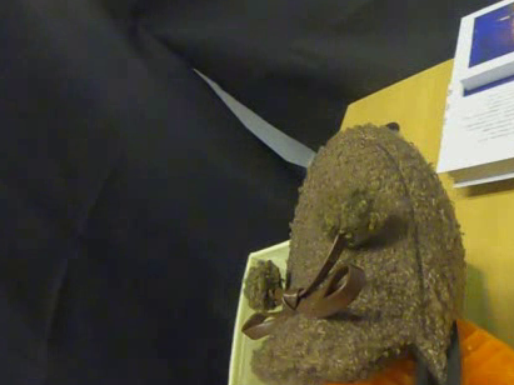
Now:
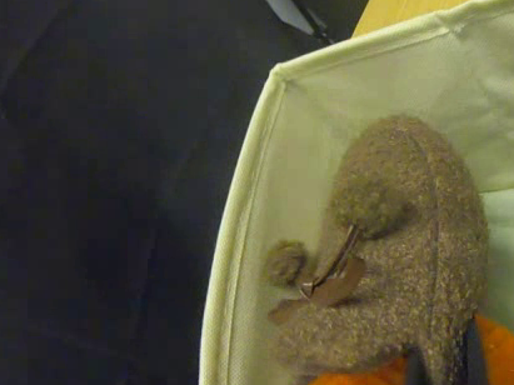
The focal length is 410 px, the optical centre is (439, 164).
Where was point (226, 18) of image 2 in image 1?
[238, 165]
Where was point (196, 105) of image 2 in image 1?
[228, 236]
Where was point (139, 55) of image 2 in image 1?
[177, 203]
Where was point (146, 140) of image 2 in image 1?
[194, 265]
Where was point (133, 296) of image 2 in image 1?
[197, 377]
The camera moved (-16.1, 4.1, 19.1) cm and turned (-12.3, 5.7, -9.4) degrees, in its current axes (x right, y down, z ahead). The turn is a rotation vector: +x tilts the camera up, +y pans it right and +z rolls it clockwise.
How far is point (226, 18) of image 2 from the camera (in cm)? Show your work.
In image 1: (238, 165)
Lens distortion: too large to triangulate
Estimated depth ~ 65.2 cm
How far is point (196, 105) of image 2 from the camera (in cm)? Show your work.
In image 1: (228, 236)
Lens distortion: too large to triangulate
Estimated depth ~ 62.2 cm
